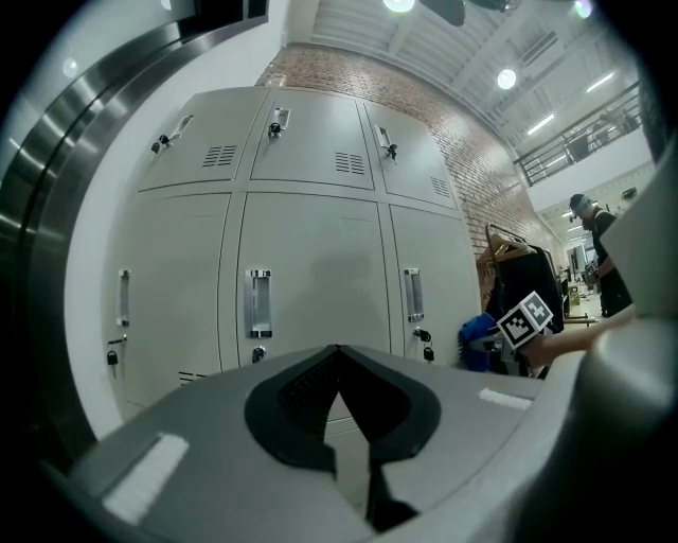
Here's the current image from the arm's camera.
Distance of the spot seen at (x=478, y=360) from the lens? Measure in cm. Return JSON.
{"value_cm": 28.4}
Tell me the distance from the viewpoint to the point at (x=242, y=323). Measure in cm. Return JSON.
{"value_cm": 22.0}
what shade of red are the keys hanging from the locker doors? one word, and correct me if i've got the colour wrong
black
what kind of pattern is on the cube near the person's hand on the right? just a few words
black and white square markers
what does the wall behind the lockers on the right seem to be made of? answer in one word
brick
